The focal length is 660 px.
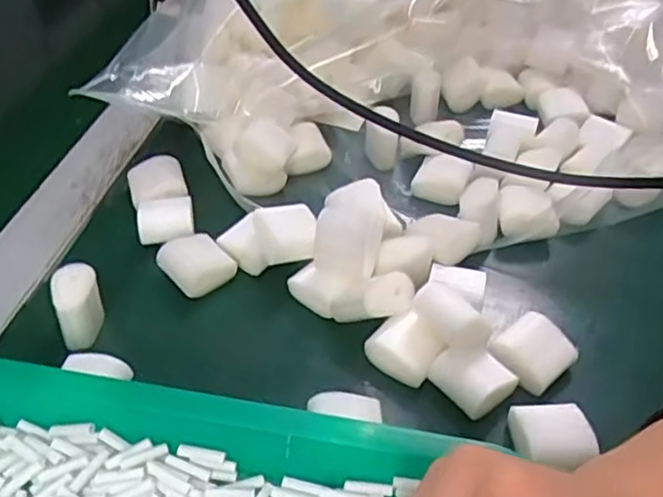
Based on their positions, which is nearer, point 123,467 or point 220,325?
point 123,467

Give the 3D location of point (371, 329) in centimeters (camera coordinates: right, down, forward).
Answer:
(2.2, 4.4, 36.0)

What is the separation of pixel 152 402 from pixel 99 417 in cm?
2.7

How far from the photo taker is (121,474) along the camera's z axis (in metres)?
0.31

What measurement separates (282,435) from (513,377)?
0.13 metres

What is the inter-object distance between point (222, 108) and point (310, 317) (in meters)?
0.17

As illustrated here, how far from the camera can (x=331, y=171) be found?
0.49m

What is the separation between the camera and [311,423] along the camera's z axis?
1.004 feet

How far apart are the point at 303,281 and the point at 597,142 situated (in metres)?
0.26

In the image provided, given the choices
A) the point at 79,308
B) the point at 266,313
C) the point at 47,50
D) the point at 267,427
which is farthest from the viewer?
the point at 47,50

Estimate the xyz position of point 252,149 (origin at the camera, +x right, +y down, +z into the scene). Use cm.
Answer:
(-5.2, -6.6, 44.1)

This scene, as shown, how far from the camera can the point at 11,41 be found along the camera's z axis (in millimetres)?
1291

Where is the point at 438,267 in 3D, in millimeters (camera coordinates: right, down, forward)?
(64, 12, 395)

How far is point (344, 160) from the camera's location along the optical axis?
49.5 cm

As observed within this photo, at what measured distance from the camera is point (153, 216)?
420mm

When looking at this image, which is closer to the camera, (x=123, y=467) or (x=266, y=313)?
(x=123, y=467)

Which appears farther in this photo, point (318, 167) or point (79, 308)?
point (318, 167)

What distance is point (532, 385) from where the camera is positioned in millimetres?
350

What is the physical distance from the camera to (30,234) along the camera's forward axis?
0.41 metres

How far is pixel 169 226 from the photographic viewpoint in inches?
16.51

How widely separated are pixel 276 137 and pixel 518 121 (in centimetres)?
17.5

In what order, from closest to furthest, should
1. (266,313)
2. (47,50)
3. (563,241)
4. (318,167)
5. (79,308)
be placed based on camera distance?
(79,308)
(266,313)
(563,241)
(318,167)
(47,50)

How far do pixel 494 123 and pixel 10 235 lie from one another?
337 mm
